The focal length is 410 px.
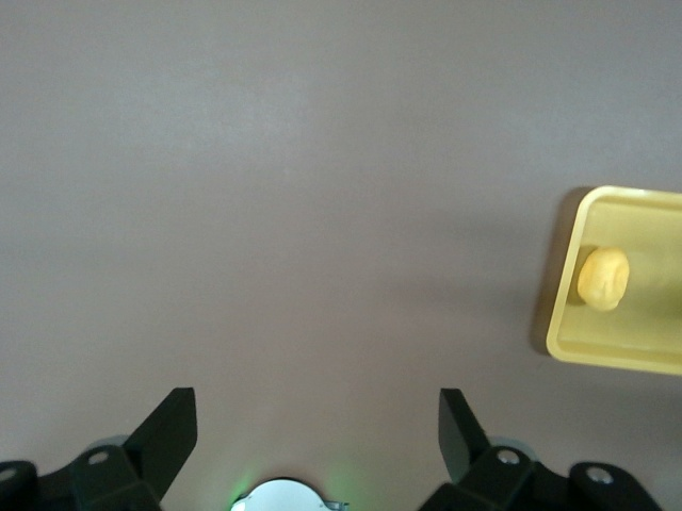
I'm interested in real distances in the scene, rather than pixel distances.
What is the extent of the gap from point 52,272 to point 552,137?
778 mm

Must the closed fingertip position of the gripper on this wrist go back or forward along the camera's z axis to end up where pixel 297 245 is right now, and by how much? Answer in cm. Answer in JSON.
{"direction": "forward", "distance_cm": 45.4}

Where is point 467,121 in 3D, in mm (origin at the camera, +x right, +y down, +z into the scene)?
(169, -190, 567)

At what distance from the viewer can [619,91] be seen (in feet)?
1.794

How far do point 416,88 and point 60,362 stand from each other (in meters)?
0.714

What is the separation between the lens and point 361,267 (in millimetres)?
620

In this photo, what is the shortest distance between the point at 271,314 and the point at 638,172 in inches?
22.33

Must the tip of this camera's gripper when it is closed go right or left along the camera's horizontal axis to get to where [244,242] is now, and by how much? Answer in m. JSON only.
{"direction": "left", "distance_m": 0.139}

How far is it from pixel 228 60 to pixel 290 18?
101 mm

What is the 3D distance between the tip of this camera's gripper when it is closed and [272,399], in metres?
0.551

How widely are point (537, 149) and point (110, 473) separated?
1.993ft

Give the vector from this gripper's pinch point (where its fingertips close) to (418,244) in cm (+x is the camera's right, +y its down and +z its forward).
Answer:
(11.9, -8.5, 44.4)

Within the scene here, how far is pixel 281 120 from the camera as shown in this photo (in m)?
0.579

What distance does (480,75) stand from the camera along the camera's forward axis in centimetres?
55.2

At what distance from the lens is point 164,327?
660 millimetres

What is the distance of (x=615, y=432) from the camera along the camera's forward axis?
2.147ft

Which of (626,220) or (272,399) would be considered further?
(272,399)

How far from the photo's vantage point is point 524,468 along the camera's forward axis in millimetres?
100

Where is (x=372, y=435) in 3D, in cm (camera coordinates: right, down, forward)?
(4.7, 29.2, 68.1)

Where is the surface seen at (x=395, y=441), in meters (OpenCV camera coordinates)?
(0.085, 0.301, 0.681)

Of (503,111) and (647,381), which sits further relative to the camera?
(647,381)

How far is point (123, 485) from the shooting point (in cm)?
9.0

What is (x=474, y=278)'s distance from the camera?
24.18 inches

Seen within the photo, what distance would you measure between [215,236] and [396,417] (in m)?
0.407

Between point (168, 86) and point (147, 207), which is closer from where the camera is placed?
point (168, 86)
